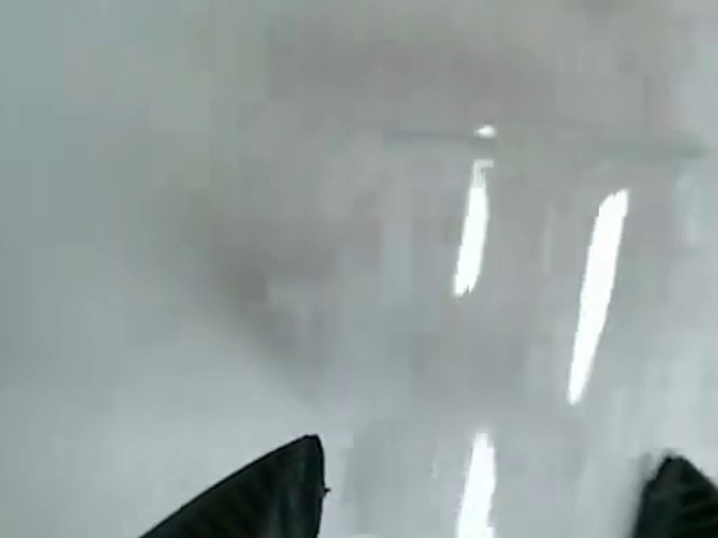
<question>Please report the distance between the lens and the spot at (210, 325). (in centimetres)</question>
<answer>13.9 cm</answer>
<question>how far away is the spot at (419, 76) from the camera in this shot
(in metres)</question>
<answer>0.133 m</answer>
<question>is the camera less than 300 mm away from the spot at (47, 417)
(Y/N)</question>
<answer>Y</answer>
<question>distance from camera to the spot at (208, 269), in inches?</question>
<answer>5.4 in</answer>
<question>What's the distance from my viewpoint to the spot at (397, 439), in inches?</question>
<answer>5.9 in</answer>
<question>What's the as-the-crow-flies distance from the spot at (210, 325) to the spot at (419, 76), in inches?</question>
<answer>2.1 in</answer>
